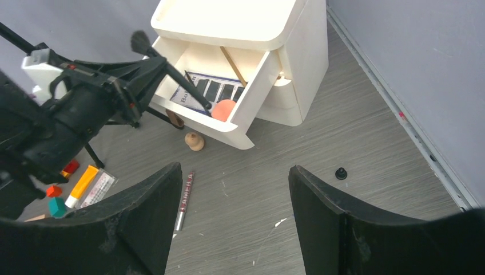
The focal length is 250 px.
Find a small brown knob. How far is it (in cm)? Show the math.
Position in the image: (194, 140)
Endpoints: (187, 133), (202, 148)
Apparent size = √((202 − 187)² + (148 − 133)²) = 21 px
Actual size ≈ 5.2 cm
Distance = focal length × actual size ÷ apparent size = 250 × 5.2 ÷ 21 = 61.9 cm
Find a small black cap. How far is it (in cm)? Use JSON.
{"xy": [341, 173], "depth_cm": 46.4}
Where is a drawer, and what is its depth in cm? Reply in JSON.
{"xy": [196, 57], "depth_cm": 50.6}
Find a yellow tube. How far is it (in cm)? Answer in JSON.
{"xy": [86, 179], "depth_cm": 67.4}
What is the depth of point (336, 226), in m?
0.08
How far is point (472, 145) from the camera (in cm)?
37.4
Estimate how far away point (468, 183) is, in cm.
40.6
